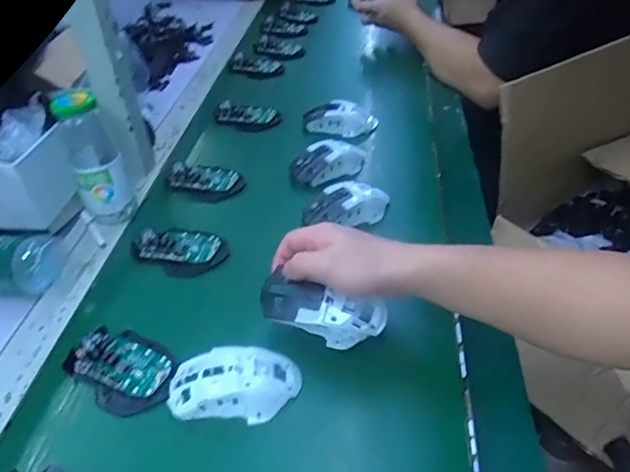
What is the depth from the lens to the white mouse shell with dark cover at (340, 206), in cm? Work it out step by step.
Edge pixels: (303, 211), (385, 212)
True size across the view ≈ 10.3 cm
Size in pixels = sqrt((385 - 303)^2 + (212 - 211)^2) = 82 px
Focal length ≈ 520 px
Depth = focal length * true size / size in pixels = 520 * 10.3 / 82 = 65.3 cm
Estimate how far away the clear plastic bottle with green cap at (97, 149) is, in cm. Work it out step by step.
Edge pixels: (69, 89), (117, 223)
True size across the view ≈ 17.6 cm
Size in pixels = sqrt((117 - 69)^2 + (223 - 89)^2) = 142 px
Depth = focal length * true size / size in pixels = 520 * 17.6 / 142 = 64.5 cm
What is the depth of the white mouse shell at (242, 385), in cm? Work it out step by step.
Edge pixels: (171, 379), (301, 388)
True size across the view ≈ 11.6 cm
Size in pixels = sqrt((301 - 171)^2 + (388 - 379)^2) = 130 px
Depth = focal length * true size / size in pixels = 520 * 11.6 / 130 = 46.4 cm
